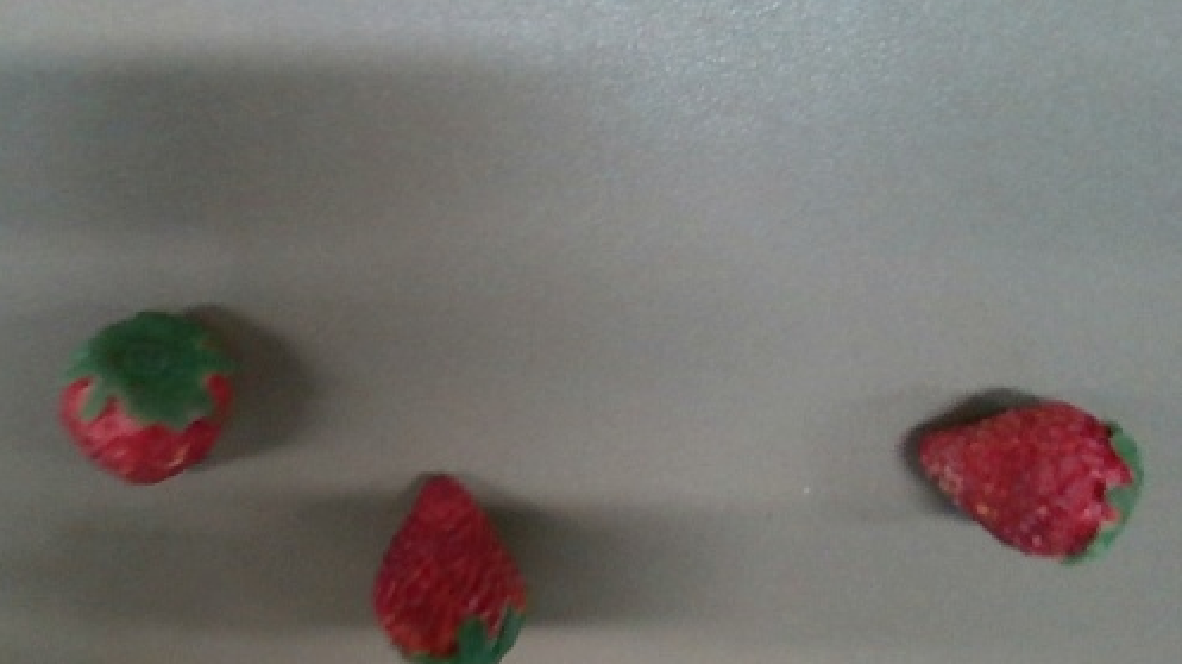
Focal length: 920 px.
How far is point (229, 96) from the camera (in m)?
0.170
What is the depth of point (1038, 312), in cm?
18.1
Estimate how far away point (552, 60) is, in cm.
16.7
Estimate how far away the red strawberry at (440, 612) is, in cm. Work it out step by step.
Real size: about 3.0 cm
Opposite edges: (413, 659), (490, 527)
Size in the image = sqrt((490 - 413)^2 + (659 - 527)^2) = 153 px
Depth = focal length * real size / size in the image = 920 * 3.0 / 153 = 18.0 cm
